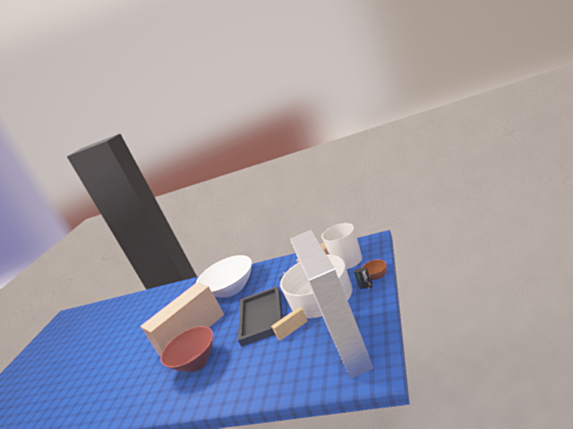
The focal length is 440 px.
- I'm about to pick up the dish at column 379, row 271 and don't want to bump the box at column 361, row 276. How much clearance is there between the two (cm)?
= 1.4
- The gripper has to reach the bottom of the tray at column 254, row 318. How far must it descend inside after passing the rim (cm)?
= 1.2
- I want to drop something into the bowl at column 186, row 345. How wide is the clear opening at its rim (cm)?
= 12.2
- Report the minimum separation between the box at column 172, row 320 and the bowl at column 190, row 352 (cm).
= 2.4
